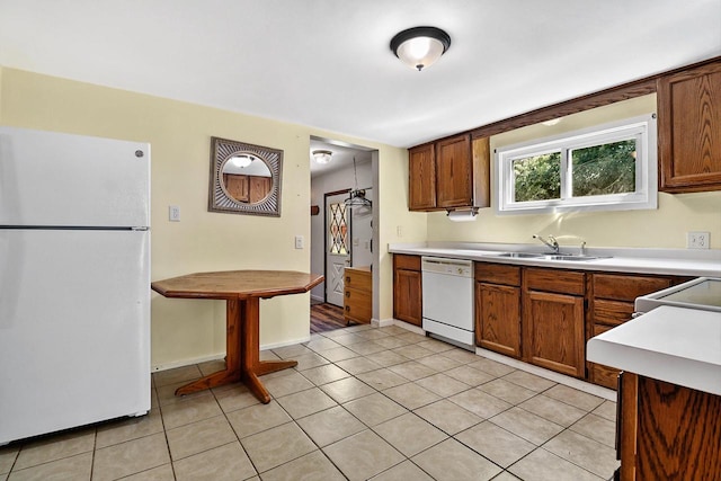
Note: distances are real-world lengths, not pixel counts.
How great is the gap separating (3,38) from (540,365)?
391 centimetres

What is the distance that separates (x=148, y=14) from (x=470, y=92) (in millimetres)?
2072

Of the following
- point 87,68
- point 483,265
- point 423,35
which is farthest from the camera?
point 483,265

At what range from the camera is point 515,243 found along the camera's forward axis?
11.0ft

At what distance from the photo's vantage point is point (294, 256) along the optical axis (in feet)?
10.8

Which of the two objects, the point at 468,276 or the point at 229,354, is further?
the point at 468,276

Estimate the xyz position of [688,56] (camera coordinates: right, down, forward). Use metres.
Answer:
(1.93, -1.08, 2.03)

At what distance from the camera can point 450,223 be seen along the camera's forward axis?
159 inches

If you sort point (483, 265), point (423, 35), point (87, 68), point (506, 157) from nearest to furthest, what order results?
1. point (423, 35)
2. point (87, 68)
3. point (483, 265)
4. point (506, 157)

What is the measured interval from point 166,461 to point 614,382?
100 inches

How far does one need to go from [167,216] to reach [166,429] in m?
1.53

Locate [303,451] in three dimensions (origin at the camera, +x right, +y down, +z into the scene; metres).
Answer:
(-0.28, 1.02, 1.68)

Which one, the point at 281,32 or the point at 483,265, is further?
the point at 483,265

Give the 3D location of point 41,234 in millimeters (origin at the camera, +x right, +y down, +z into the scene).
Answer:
(-1580, -28, 1711)

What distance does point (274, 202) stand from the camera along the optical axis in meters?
3.17

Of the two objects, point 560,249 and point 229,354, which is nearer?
point 229,354

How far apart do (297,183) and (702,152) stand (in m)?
2.92

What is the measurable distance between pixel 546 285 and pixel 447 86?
1610 millimetres

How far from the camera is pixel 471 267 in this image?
3020mm

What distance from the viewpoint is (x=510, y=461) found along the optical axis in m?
1.61

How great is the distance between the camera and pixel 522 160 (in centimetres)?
345

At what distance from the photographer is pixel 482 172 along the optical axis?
11.7 ft

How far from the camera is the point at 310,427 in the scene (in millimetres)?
1883
